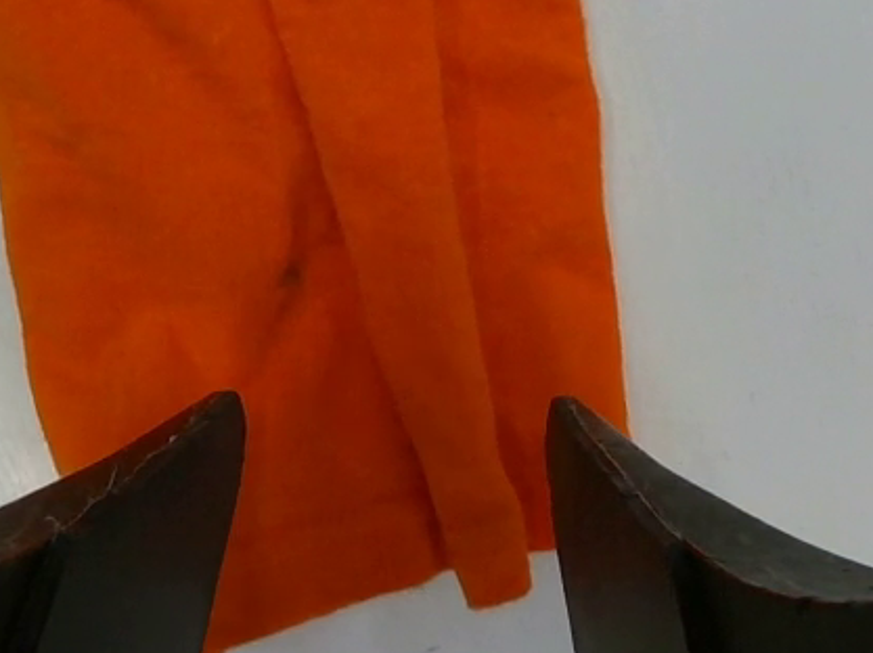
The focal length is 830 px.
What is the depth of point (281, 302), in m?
0.175
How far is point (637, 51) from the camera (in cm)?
18.4
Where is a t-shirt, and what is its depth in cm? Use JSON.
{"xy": [300, 170], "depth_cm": 16.2}
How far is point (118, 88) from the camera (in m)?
0.152
